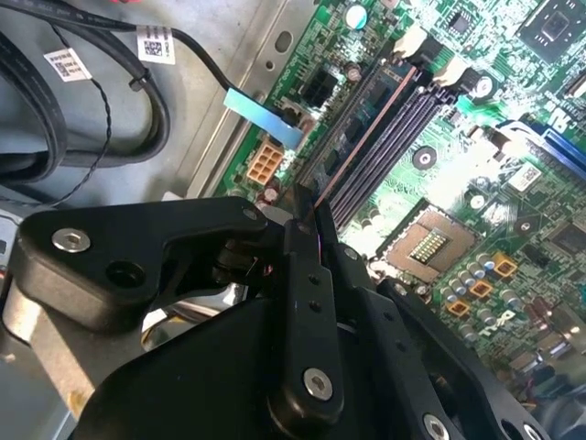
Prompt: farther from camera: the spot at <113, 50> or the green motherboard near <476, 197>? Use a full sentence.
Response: For the spot at <113, 50> versus the green motherboard near <476, 197>, the deeper object is the green motherboard near <476, 197>.

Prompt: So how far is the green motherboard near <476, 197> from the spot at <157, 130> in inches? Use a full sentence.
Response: A string stretched from the green motherboard near <476, 197> to the spot at <157, 130> would measure 6.5 in.

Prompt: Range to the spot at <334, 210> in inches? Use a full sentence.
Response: The spot at <334, 210> has a depth from the camera of 7.3 in.

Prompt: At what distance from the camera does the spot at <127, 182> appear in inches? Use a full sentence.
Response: The camera depth at the spot at <127, 182> is 7.7 in.

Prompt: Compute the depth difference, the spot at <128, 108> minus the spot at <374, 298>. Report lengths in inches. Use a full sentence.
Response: The front-to-back separation from the spot at <374, 298> back to the spot at <128, 108> is 3.2 in.

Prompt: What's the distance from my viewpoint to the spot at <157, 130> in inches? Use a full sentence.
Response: The distance from the camera to the spot at <157, 130> comes out to 7.0 in.

